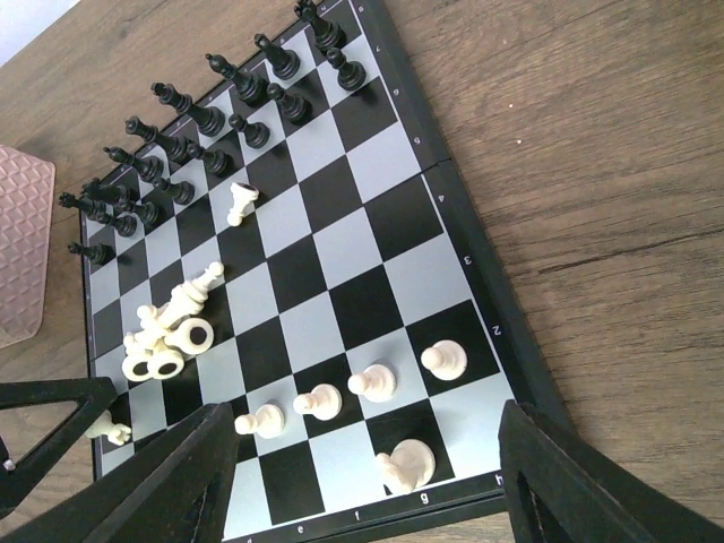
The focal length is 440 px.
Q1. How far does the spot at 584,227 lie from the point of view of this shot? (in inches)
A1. 7.2in

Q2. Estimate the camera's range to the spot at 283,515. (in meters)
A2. 0.205m

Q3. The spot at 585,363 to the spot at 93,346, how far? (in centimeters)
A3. 30.6cm

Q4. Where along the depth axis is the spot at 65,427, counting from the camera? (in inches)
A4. 9.6in

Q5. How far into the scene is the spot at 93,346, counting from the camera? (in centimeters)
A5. 30.5cm

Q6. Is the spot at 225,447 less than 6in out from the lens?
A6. yep

